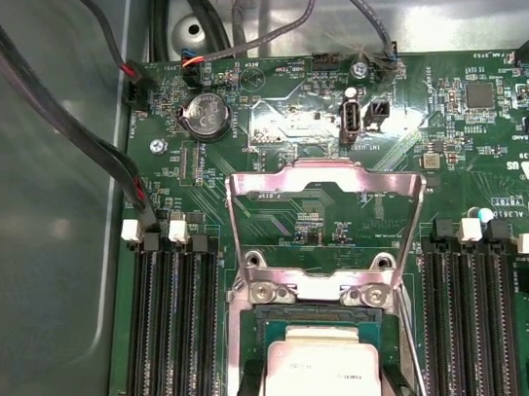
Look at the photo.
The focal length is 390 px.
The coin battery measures 0.9 in across.
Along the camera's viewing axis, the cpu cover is 4.5 in out.
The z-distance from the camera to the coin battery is 7.0 in.
